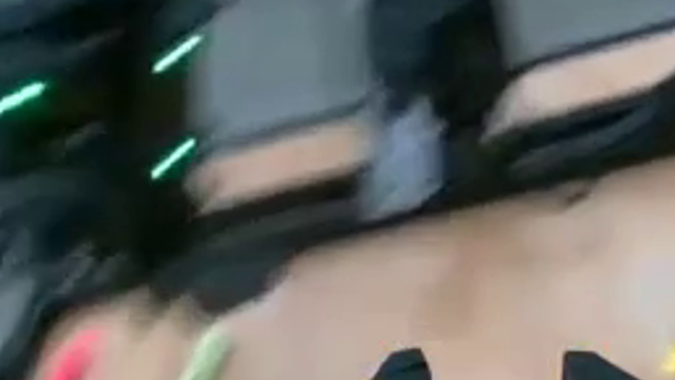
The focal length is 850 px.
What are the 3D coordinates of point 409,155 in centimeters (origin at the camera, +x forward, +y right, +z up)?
(68.7, 6.0, 2.7)

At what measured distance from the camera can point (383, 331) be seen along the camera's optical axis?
569 mm

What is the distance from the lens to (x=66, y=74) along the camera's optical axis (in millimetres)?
371

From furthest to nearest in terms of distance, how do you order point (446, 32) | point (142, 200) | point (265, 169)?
point (265, 169)
point (446, 32)
point (142, 200)

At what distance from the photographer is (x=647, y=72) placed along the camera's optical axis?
27.10 inches

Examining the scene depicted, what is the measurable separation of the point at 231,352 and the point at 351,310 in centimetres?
9.1

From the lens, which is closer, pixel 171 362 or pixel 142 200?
pixel 142 200

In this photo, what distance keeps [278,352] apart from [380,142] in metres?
0.21

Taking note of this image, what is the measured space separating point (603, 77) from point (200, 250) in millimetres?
406

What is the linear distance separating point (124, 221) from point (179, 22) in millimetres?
99

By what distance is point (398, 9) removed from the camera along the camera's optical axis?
572 mm

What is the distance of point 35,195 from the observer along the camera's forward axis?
38.7 centimetres

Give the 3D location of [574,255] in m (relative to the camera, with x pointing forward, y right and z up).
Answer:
(0.565, 0.162, -0.045)

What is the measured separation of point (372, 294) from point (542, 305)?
0.13 metres

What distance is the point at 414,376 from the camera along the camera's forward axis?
97mm

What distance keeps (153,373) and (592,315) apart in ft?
1.03

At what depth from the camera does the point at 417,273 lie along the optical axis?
604mm

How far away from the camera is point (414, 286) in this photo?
0.59m

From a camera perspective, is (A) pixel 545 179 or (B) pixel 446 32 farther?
(A) pixel 545 179

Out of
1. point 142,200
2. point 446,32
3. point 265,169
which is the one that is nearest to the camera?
point 142,200

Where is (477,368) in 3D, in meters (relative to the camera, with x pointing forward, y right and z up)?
(0.516, 0.087, -0.110)

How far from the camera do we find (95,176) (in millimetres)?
397
